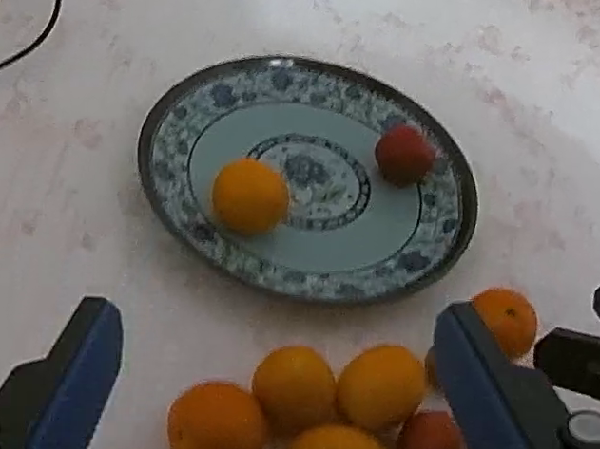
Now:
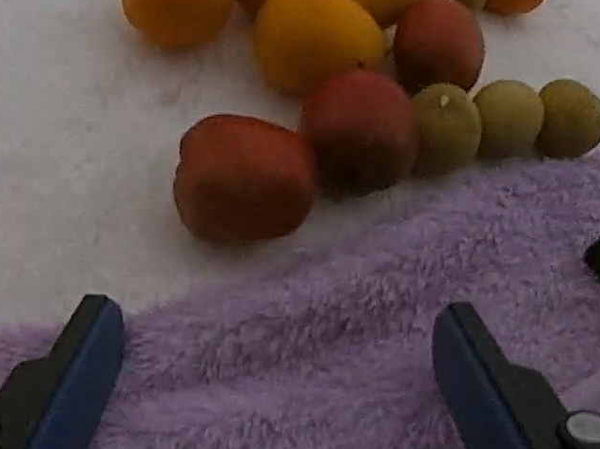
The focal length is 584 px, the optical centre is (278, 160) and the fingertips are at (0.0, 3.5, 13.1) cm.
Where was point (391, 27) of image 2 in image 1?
[396, 428]
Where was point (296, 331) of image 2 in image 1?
out of view
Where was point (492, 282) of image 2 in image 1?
out of view
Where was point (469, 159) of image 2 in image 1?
out of view
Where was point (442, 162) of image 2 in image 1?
out of view
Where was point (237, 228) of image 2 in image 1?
out of view
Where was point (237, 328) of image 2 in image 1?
out of view
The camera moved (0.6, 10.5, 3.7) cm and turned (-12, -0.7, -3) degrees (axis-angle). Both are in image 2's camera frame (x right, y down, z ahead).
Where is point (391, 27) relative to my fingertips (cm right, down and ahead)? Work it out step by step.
Same point in image 1: (396, 428)
Lens distortion: too large to triangulate
Depth ≈ 18.5 cm
Right of the camera ≈ 3.7 cm
Down from the camera ≈ -4.4 cm
Offset = (right, down, depth) − fingertips = (3.7, -4.4, 18.5) − (0.0, 3.5, 13.1) = (3.7, -7.9, 5.4) cm
Between the fingers? no
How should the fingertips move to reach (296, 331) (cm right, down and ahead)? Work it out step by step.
Same point in image 1: out of view, so can't triangulate
Depth ≈ 12.1 cm
Right of the camera ≈ 0.4 cm
Down from the camera ≈ 3.7 cm
Offset = (right, down, depth) − fingertips = (0.4, 3.7, 12.1) − (0.0, 3.5, 13.1) = (0.4, 0.2, -1.0) cm
Between the fingers? yes
